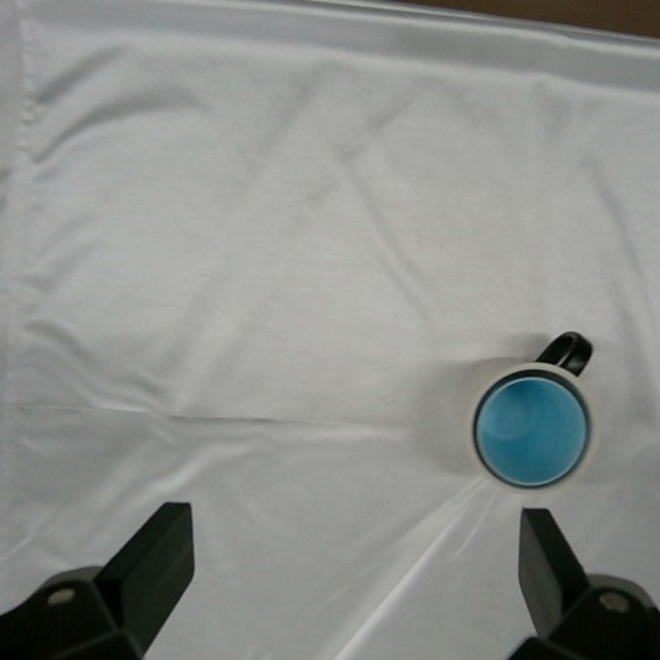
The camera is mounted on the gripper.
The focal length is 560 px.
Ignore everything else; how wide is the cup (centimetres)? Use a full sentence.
The cup measures 8.7 cm across.

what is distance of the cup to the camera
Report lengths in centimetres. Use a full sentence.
The depth at the cup is 45.3 cm.

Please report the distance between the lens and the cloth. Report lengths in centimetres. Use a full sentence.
The cloth sits 46.8 cm from the camera.

